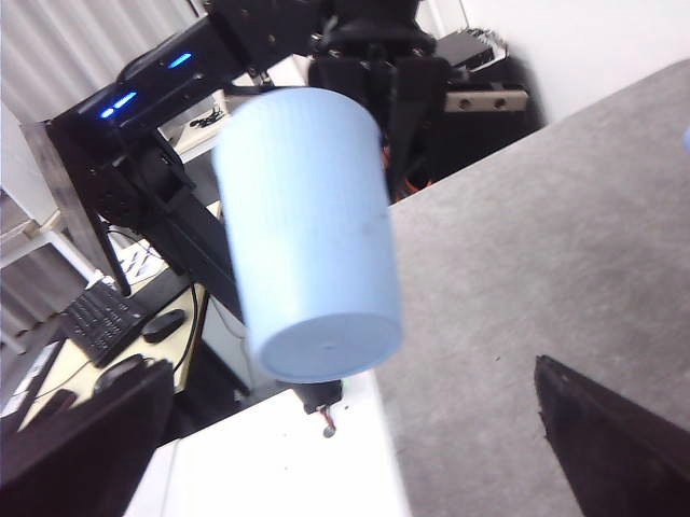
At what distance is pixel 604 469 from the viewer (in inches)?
3.39

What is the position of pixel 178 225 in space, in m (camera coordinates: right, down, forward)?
(-0.187, -0.034, 0.521)

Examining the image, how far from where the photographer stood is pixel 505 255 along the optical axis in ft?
2.368

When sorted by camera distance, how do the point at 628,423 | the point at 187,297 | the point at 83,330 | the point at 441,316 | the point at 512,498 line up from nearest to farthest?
the point at 628,423 < the point at 512,498 < the point at 441,316 < the point at 187,297 < the point at 83,330

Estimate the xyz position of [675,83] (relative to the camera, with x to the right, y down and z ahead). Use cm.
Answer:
(58.0, -31.4, 88.3)

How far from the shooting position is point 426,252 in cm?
81.5

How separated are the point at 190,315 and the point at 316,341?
3.034 feet

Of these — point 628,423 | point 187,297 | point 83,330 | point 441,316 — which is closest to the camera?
point 628,423

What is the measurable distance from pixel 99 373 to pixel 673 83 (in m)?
1.252

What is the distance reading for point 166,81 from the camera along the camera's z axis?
1.295 ft

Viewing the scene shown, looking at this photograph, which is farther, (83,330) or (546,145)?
(83,330)

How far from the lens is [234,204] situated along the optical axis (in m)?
0.195

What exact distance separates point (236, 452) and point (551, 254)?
0.508 m

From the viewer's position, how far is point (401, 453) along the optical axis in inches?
21.41

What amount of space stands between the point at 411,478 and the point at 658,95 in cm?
80.3

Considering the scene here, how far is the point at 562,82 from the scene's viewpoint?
1520 mm

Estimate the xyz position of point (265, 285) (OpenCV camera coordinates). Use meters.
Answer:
(-0.032, 0.010, 0.174)

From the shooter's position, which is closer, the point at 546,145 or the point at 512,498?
the point at 512,498

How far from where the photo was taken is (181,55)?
367 millimetres

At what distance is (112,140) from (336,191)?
355 mm

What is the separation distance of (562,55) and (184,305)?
1263mm

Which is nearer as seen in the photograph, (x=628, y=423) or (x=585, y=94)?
(x=628, y=423)

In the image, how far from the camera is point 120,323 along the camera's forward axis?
1.138 meters
